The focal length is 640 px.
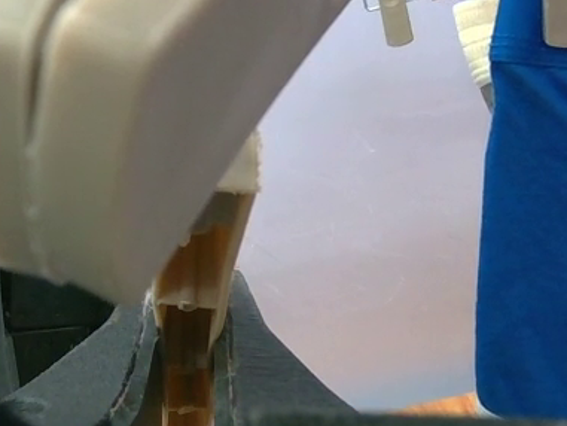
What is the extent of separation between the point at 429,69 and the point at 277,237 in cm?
26.2

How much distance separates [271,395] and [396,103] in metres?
0.701

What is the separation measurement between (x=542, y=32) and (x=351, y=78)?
0.535m

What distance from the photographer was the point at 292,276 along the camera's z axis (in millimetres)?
790

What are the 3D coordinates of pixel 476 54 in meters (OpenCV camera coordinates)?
(0.075, -0.062, 0.258)

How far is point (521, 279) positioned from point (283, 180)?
0.530m

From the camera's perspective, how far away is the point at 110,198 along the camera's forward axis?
0.201 ft

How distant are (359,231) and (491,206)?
549 millimetres

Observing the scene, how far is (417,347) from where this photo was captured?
827mm

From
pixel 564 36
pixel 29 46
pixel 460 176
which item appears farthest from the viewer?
pixel 460 176

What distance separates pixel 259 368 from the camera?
0.088m

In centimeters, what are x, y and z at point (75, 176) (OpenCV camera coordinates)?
(-2.0, -0.4, 6.0)

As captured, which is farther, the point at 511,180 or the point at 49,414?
the point at 511,180

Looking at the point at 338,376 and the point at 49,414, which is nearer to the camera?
the point at 49,414

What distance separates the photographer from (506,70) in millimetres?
219

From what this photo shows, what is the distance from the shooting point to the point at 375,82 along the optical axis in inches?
29.30

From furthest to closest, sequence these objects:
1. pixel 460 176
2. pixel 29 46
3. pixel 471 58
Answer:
pixel 460 176 > pixel 471 58 > pixel 29 46

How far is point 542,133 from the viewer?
0.224 m

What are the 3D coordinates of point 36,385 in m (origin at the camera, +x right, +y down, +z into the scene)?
(-0.032, 0.022, 0.079)

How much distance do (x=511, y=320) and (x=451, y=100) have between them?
1.796 ft

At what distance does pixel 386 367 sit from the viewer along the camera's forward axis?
2.722 feet

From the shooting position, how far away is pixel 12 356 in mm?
246

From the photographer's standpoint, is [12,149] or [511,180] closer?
[12,149]
